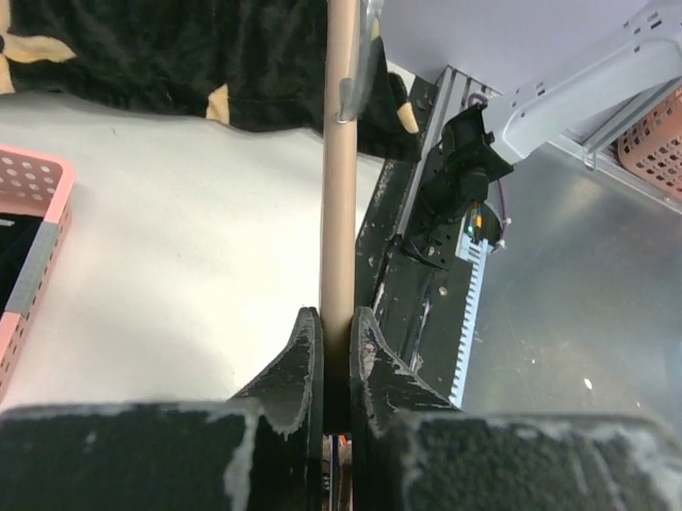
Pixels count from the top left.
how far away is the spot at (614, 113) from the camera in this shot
77.4 centimeters
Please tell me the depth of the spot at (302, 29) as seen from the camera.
50.8 centimeters
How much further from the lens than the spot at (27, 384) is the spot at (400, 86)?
20.0 centimeters
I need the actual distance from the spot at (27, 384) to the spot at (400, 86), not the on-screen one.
51.2 centimeters
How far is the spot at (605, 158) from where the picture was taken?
82.1 centimeters
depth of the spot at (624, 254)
72.0 centimeters
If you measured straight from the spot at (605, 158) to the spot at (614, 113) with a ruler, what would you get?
8.2 centimeters
